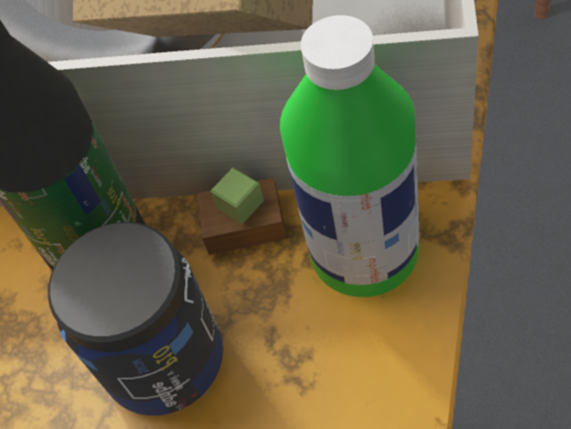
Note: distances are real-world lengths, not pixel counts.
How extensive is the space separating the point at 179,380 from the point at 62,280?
7.8 centimetres

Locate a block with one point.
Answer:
(246,233)

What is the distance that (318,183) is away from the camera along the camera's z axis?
0.401 m

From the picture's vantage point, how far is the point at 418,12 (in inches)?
23.42

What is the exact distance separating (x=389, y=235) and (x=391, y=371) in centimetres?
7.5

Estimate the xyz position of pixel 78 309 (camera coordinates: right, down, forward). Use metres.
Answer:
(-0.095, 0.043, 0.398)

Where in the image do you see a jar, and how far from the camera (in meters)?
(136, 317), 0.392 meters

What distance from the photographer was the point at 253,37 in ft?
1.981

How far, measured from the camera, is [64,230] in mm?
443

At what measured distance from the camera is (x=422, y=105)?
1.520ft

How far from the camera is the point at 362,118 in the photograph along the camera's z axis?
37.7cm

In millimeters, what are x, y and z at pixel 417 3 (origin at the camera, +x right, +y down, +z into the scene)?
(91, -145, 600)

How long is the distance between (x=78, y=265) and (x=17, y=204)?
45 millimetres

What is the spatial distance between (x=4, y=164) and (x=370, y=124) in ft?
0.544

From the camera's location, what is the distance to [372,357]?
46.6 centimetres

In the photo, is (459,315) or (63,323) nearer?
(63,323)

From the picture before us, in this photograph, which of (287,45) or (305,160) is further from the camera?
(287,45)

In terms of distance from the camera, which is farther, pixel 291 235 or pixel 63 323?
pixel 291 235

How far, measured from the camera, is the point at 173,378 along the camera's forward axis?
1.411 feet
